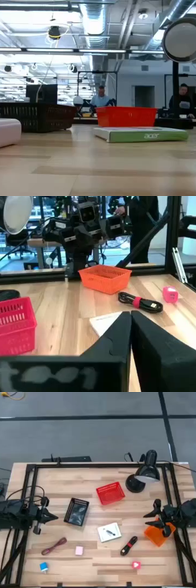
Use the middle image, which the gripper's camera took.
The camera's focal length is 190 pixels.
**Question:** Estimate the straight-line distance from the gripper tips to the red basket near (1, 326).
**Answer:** About 43.3 centimetres.

